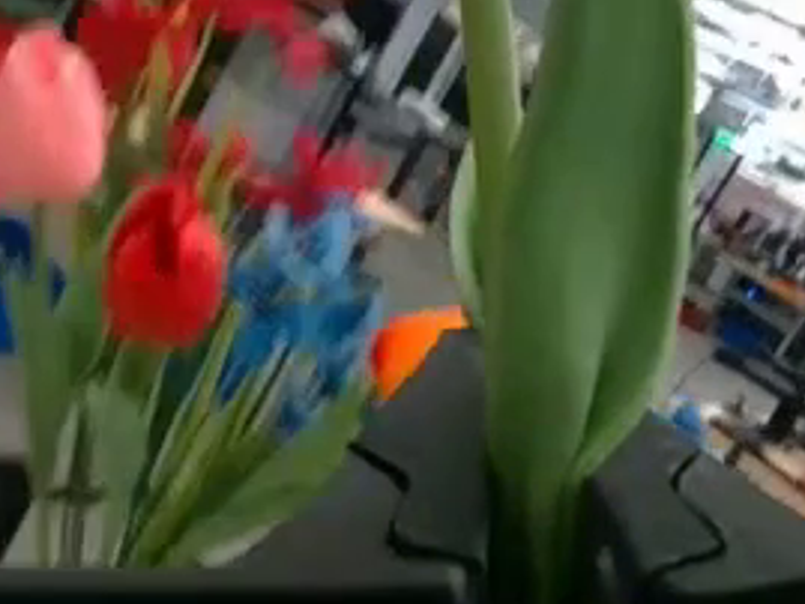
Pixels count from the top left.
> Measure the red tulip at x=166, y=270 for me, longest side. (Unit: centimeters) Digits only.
4.0
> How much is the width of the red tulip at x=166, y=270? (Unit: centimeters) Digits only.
2.7
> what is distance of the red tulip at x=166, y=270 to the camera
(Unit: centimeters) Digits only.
22.2
